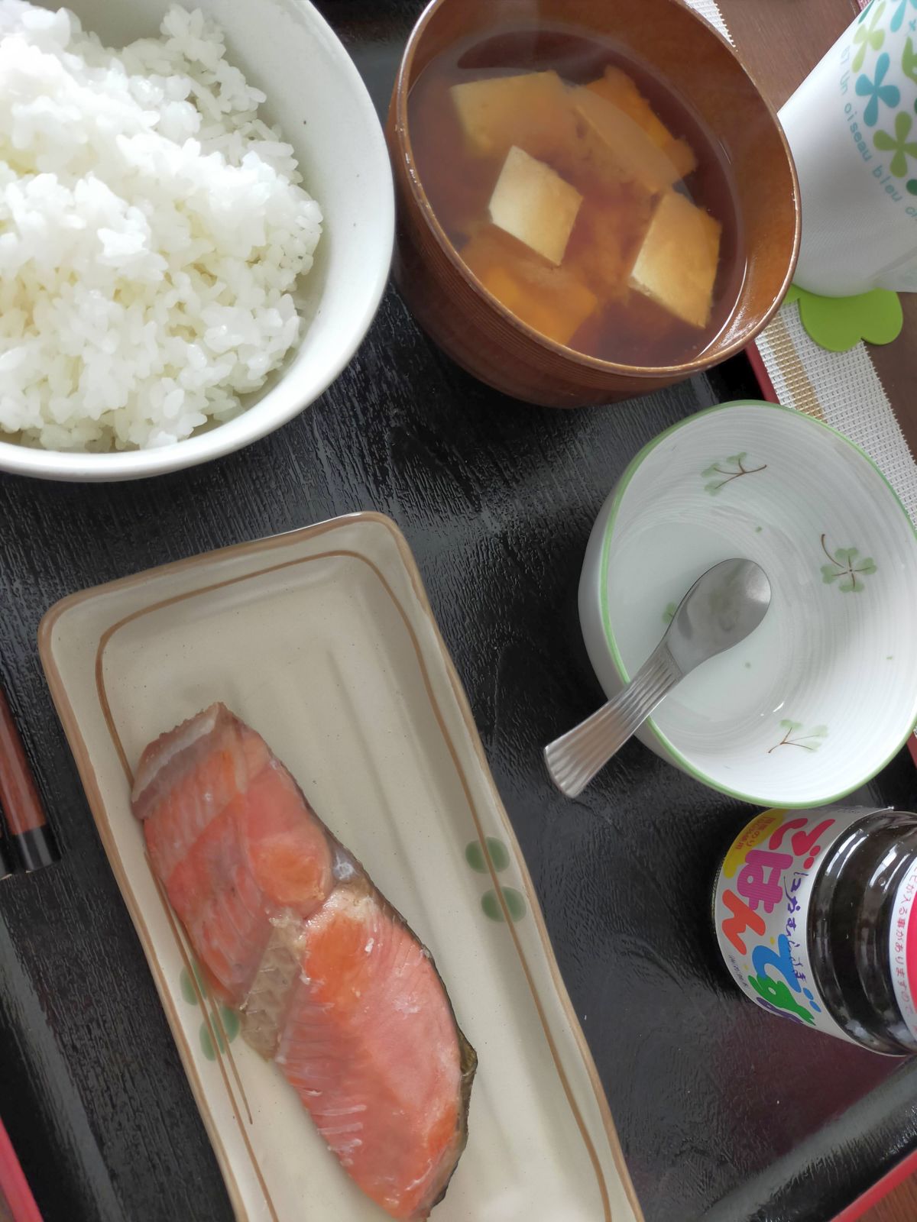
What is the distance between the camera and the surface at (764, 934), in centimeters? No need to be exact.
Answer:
32 centimeters
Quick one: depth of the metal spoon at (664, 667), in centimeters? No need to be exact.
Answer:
31 centimeters
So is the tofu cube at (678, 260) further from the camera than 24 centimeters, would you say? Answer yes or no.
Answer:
Yes
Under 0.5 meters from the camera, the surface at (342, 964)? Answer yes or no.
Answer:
Yes
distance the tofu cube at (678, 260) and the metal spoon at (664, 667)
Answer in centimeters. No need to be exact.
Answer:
11 centimeters
